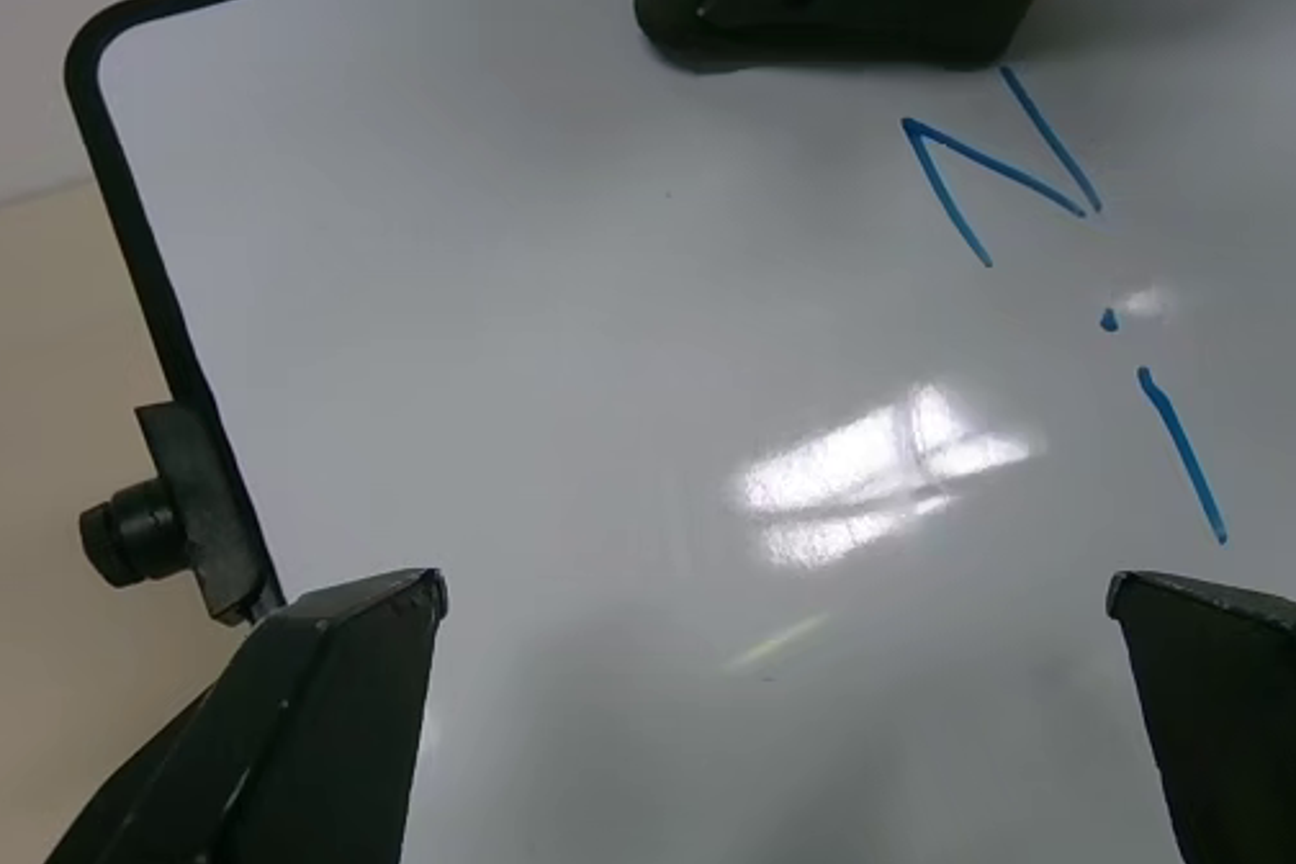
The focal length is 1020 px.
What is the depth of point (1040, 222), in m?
0.173
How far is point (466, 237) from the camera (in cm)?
16.2
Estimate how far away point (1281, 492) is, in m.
0.163
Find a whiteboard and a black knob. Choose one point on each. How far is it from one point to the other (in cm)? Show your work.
Whiteboard: pixel (777, 482), depth ~ 15.7 cm
Black knob: pixel (129, 533), depth ~ 14.2 cm
Gap across the image ~ 9.3 cm
Depth gap = 15.7 - 14.2 = 1.5 cm
Distance = sqrt(gap across the image**2 + depth gap**2) = sqrt(9.3**2 + 1.5**2) = 9.4 cm
